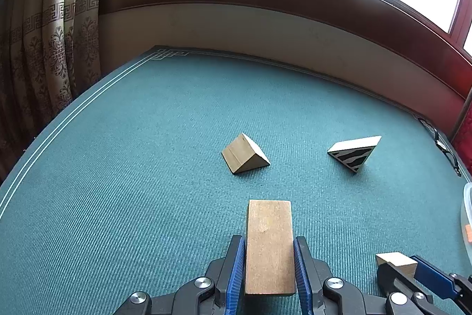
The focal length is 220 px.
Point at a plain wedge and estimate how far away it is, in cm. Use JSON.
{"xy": [245, 154], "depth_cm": 18.5}
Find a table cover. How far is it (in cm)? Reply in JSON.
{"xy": [127, 159], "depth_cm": 17.1}
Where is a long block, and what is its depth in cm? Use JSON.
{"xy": [269, 246], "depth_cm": 11.7}
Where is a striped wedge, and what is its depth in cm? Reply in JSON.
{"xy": [354, 153], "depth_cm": 21.3}
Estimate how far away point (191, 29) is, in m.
0.377
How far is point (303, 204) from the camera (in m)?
0.180
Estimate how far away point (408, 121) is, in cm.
39.1
